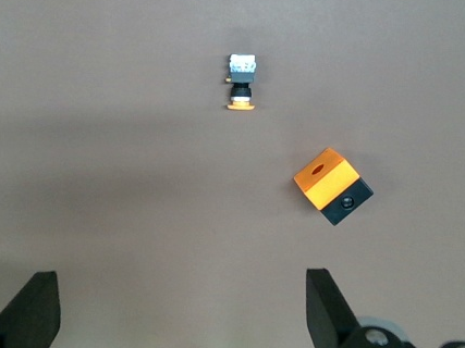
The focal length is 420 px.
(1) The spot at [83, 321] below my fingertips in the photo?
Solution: yes
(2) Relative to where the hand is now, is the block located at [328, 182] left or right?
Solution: right
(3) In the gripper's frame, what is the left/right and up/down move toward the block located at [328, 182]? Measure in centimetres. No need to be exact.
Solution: 17 right, then 6 down
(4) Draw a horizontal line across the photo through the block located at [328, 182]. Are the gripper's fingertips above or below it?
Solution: below
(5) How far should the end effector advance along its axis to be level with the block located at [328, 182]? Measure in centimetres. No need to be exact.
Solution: 39
